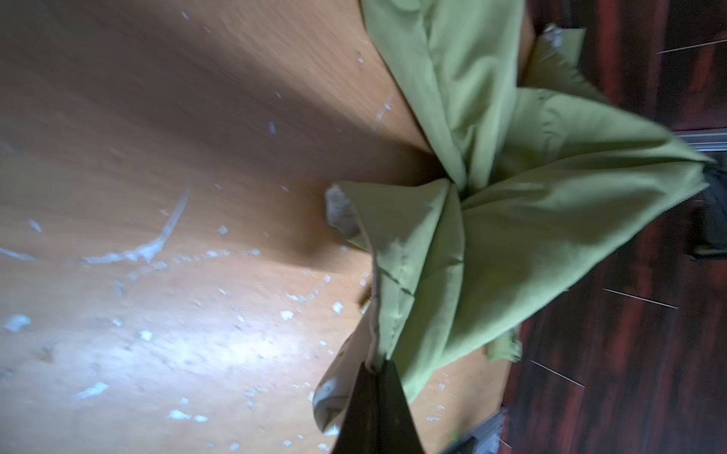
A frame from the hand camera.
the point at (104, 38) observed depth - 12 centimetres
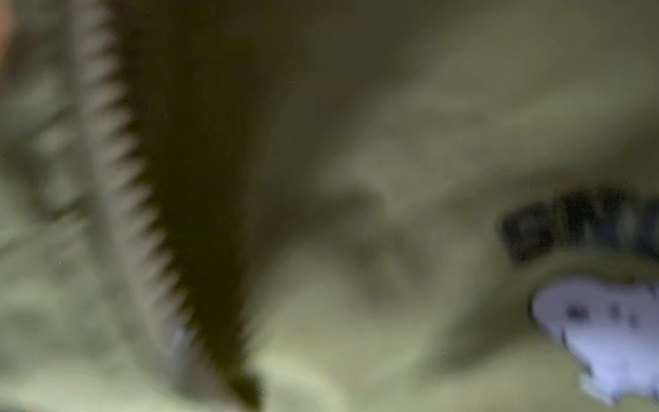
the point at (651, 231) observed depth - 9 centimetres
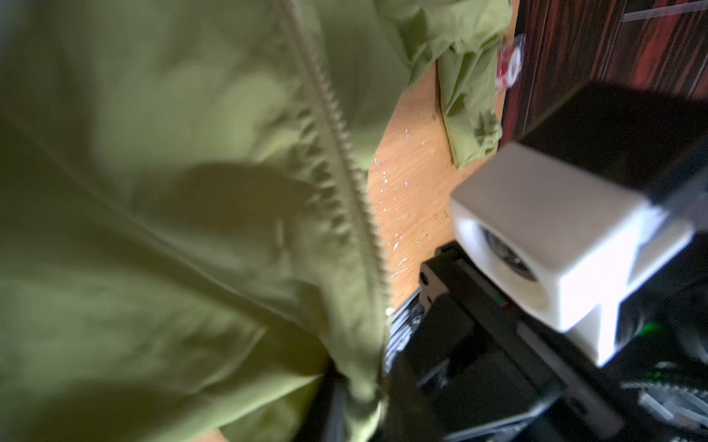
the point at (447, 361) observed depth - 11 centimetres
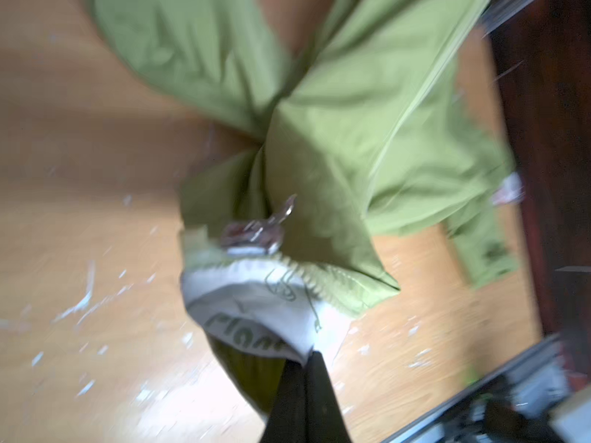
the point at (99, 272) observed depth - 25 centimetres
